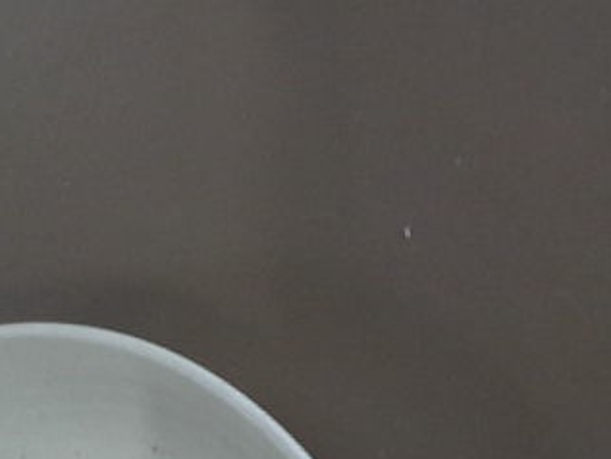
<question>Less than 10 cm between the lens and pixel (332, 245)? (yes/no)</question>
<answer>no</answer>
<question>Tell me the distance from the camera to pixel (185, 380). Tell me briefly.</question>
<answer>Estimated at 20 cm.</answer>
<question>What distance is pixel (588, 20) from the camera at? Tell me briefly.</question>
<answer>20 cm.</answer>
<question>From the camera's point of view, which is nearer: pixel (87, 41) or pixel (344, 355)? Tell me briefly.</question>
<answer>Pixel (344, 355), it seems.</answer>
